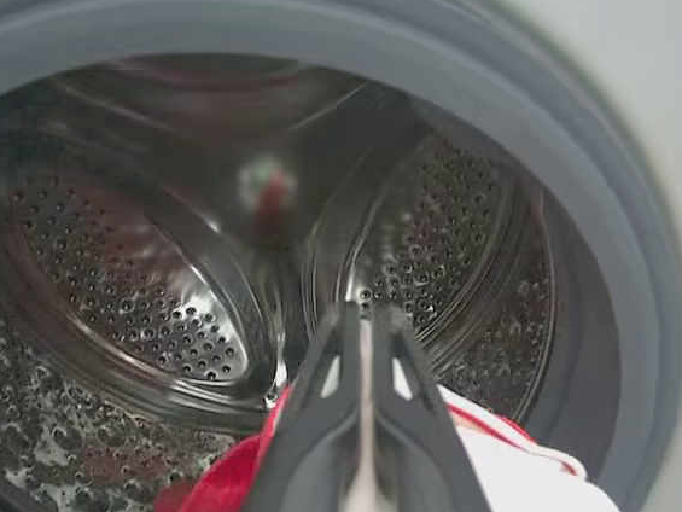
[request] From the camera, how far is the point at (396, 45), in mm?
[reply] 134mm
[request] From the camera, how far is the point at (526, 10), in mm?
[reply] 135mm
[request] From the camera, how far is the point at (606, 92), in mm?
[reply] 145mm
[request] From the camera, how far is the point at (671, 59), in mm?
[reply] 146mm
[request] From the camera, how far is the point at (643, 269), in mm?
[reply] 168mm
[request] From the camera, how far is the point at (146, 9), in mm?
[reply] 130mm
